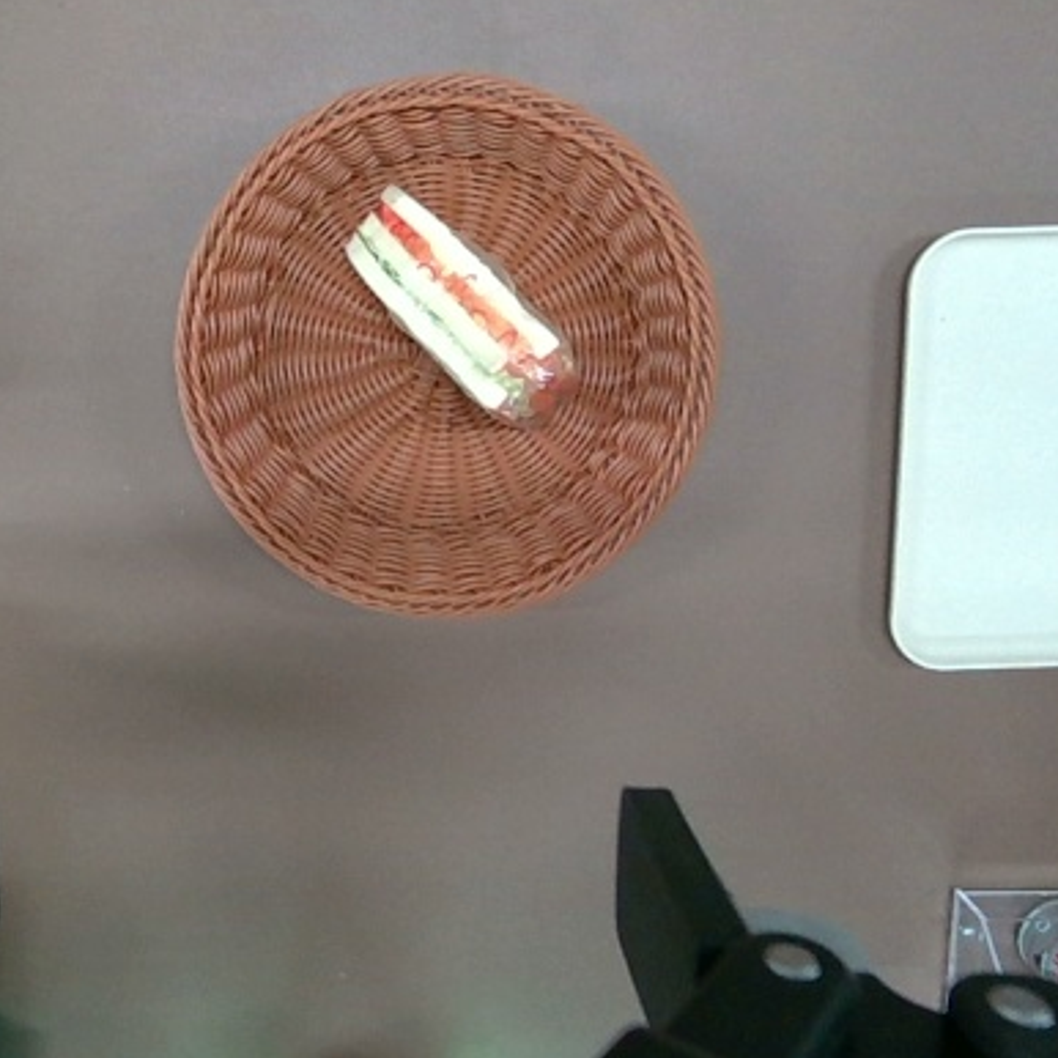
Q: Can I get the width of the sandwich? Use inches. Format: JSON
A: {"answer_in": 2.0}
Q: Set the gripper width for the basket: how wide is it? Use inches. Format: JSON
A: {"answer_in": 11.4}
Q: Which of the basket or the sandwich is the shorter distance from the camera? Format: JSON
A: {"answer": "sandwich"}
